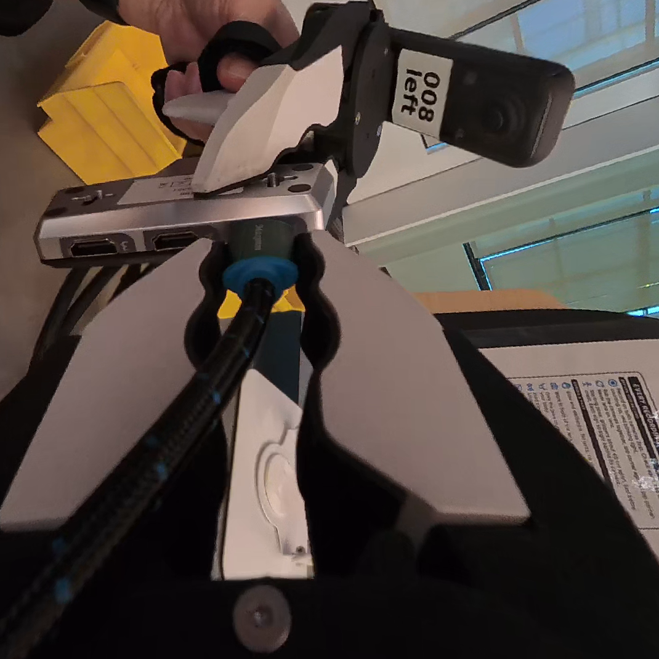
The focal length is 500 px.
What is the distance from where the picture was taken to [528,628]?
5.6cm

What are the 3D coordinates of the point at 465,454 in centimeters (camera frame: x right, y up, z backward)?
(1.9, -1.7, -7.7)

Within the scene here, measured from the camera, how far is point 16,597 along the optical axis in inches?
2.17

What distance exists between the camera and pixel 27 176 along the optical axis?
33.8 centimetres

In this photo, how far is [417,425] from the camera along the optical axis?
0.080 m

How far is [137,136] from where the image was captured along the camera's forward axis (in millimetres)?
345

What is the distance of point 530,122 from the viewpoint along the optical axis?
8.52 inches

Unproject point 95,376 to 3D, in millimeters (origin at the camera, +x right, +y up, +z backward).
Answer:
(-41, -7, -82)

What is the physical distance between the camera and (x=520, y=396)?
0.087 m

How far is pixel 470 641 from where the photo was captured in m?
0.055

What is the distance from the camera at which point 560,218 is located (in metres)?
4.305
